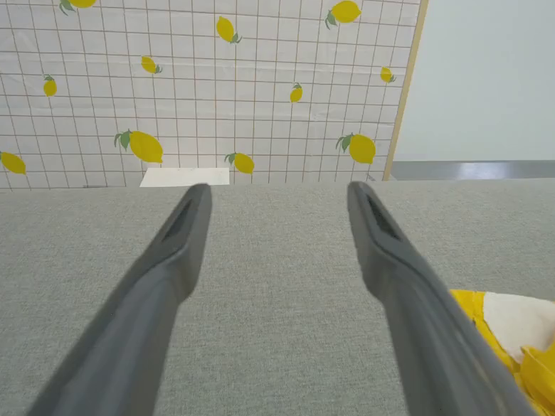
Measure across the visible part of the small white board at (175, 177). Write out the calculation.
True size ≈ 22.2 cm
Edges: (144, 177), (229, 177)
Apparent size = 229 - 144 = 85 px
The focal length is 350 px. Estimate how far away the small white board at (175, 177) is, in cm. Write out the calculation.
Distance from the camera = focal length × true size / apparent size = 350 × 22.2 / 85 = 91.4 cm
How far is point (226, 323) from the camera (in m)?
0.242
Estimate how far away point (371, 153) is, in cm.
98.9
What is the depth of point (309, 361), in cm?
21.8
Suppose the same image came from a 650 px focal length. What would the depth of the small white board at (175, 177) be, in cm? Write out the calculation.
Distance from the camera = focal length × true size / apparent size = 650 × 22.2 / 85 = 169.8 cm
